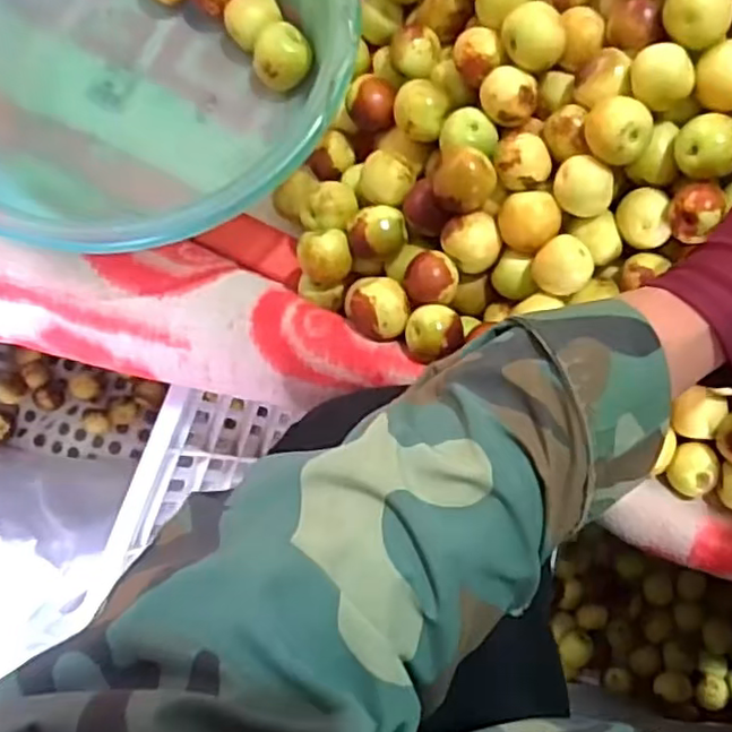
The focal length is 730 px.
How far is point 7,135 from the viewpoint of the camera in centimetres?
49.2

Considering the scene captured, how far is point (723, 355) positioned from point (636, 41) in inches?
7.62

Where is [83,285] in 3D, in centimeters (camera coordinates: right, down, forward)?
(-16.4, -4.6, 46.2)

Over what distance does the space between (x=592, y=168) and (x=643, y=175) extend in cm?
3.4

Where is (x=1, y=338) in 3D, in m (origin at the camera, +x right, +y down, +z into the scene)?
(-0.219, -0.015, 0.483)

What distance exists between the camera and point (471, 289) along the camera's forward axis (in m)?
0.445

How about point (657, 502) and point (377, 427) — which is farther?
point (657, 502)

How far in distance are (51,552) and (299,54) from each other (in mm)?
373

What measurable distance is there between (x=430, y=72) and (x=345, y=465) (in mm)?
272

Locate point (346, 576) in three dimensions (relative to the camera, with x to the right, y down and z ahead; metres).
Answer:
(-0.006, 0.077, 0.265)

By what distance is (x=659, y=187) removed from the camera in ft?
1.287

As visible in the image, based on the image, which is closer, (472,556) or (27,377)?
(472,556)

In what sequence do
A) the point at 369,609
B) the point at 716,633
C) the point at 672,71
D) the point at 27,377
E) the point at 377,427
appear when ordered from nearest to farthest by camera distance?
1. the point at 369,609
2. the point at 377,427
3. the point at 672,71
4. the point at 716,633
5. the point at 27,377

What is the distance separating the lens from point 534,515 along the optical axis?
0.913 feet

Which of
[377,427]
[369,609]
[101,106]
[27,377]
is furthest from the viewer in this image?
[27,377]

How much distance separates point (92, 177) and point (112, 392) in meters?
0.348

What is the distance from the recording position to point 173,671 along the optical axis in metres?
0.246

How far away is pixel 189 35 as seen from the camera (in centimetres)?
52.8

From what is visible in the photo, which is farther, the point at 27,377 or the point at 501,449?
the point at 27,377

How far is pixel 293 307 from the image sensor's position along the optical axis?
45.1 cm

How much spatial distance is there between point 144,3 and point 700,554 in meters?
0.516

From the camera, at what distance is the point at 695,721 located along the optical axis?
597mm

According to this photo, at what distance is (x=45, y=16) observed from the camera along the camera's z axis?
0.517 m
